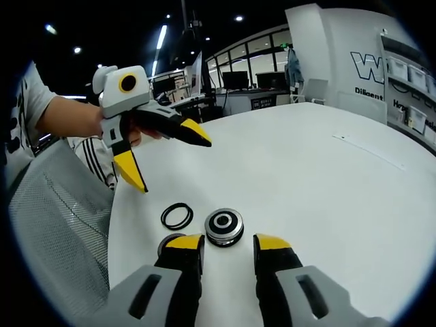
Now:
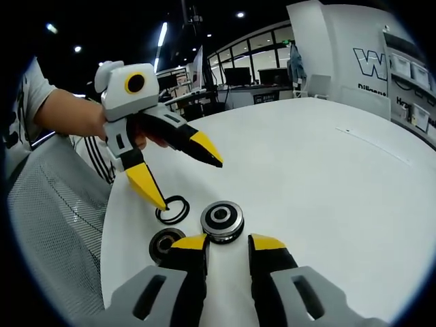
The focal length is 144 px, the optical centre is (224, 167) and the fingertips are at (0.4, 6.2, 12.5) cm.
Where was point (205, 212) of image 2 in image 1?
[208, 218]
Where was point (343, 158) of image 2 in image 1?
[338, 165]
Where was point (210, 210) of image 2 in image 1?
[213, 217]
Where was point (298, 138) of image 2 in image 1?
[295, 146]
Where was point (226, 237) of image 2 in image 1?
[228, 241]
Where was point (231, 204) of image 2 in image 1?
[232, 211]
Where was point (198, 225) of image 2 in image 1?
[202, 230]
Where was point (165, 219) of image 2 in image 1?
[170, 224]
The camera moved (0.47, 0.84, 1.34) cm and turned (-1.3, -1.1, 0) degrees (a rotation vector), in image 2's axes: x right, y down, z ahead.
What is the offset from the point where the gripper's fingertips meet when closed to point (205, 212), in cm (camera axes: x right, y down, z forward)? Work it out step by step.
Same point in image 1: (208, 218)
Lens distortion: small
With the camera's turn undone = (208, 218) rotated by (1.3, 1.1, 0) degrees = (211, 214)
Disparity in x = 211 - 205 = 6 px, too small to triangulate
Depth by eye ~ 14.0 cm
Right of the camera ~ -1.9 cm
Down from the camera ~ 4.6 cm
From the fingertips = (right, down, depth) - fingertips = (-1.9, 4.6, 14.0) - (0.4, 6.2, 12.5) = (-2.3, -1.6, 1.5) cm
Would the fingertips close on that exact spot? maybe
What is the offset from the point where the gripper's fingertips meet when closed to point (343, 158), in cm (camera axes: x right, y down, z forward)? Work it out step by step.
Same point in image 1: (338, 165)
Lens distortion: too large to triangulate
Depth by eye ~ 19.5 cm
Right of the camera ~ 21.6 cm
Down from the camera ~ -1.6 cm
From the fingertips = (right, down, depth) - fingertips = (21.6, -1.6, 19.5) - (0.4, 6.2, 12.5) = (21.2, -7.8, 7.0) cm
Would the fingertips close on that exact spot? no
